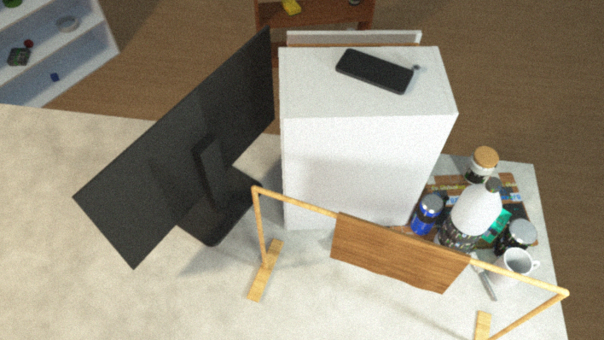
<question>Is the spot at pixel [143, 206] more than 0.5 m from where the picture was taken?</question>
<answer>Yes</answer>
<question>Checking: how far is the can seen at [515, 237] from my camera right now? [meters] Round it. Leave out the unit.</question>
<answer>1.03</answer>
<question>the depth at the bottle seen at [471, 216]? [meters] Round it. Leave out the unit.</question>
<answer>0.94</answer>
